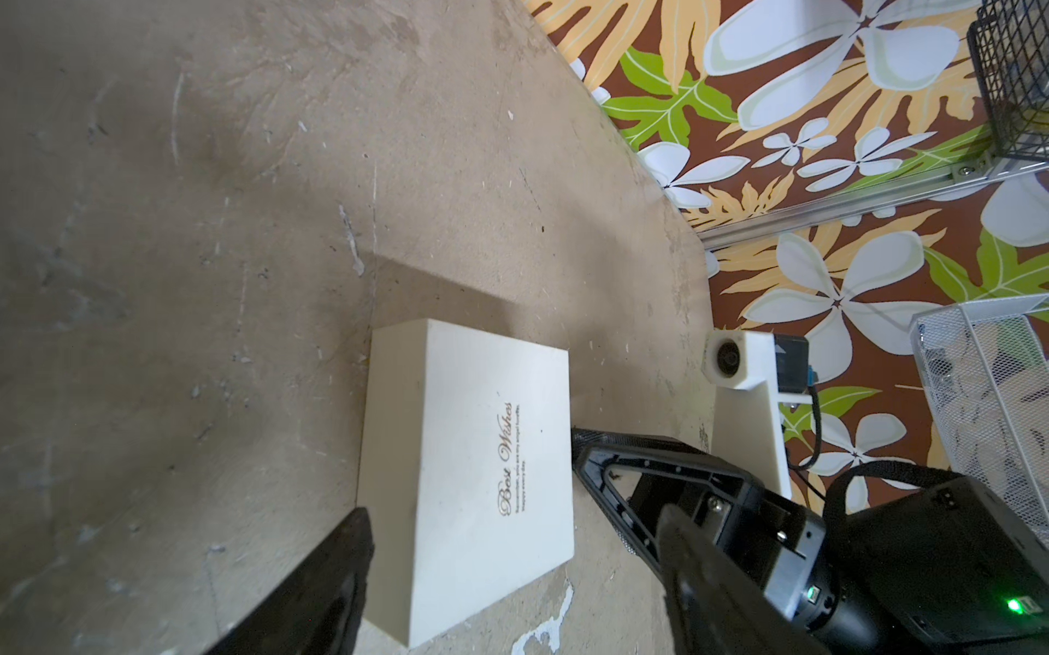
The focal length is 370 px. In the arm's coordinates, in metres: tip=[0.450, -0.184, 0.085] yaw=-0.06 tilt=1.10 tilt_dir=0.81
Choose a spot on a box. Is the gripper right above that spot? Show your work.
Box: pixel (471, 454)
Spot straight below the gripper: (434, 512)
Gap right in the picture ≈ 0.014 m
Gap up in the picture ≈ 0.016 m
Picture right, in the arm's axes = (cos(yaw), sin(yaw)) = (cos(-0.06), sin(-0.06)) = (0.998, -0.060)
Picture up, in the arm's axes = (-sin(yaw), cos(yaw)) = (0.060, 0.998)
Move = gap right · picture right + gap up · picture up = 0.014 · (0.998, -0.060) + 0.016 · (0.060, 0.998) = (0.015, 0.015) m
Goal = tip + move = (0.450, -0.184) + (0.015, 0.015) = (0.465, -0.169) m
Distance to move = √(0.015² + 0.015²) = 0.021 m
Lined up (within 0.02 m)? 0.021 ≥ 0.02, so no
